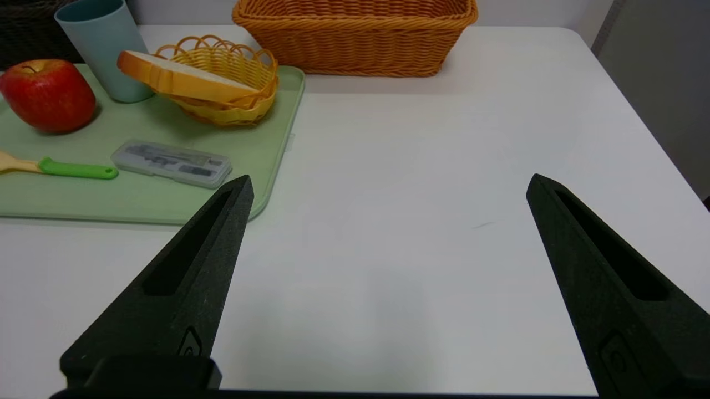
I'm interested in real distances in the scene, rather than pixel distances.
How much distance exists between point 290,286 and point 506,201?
0.678 ft

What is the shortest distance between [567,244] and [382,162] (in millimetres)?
281

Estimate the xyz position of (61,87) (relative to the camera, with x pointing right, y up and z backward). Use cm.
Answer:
(-31.7, 12.3, -38.1)

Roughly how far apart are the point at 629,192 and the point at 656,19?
0.440 meters

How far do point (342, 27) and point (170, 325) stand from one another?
40.2cm

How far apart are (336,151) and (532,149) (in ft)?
0.679

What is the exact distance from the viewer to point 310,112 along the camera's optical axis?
430 mm

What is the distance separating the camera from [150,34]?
0.576m

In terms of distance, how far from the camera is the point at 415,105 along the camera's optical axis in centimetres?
43.3

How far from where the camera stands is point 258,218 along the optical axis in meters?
0.325

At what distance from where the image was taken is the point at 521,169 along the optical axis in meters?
0.358

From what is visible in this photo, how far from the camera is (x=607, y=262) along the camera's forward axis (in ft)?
0.263

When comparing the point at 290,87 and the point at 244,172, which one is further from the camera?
the point at 290,87

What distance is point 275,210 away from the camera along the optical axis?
1.084ft

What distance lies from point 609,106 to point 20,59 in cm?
78.6

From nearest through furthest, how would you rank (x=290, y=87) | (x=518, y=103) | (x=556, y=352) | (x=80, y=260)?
(x=556, y=352) < (x=80, y=260) < (x=518, y=103) < (x=290, y=87)

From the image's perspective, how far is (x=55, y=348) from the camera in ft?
0.827

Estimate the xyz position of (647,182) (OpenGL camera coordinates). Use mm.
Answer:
(278, 19, -342)

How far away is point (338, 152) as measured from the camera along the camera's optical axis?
381mm

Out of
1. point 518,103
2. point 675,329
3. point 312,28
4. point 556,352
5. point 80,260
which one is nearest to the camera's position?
point 675,329

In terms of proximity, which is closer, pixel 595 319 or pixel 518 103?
pixel 595 319

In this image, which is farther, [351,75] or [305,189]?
[351,75]

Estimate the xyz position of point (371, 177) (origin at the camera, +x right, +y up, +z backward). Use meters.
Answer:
(0.014, 0.024, -0.355)
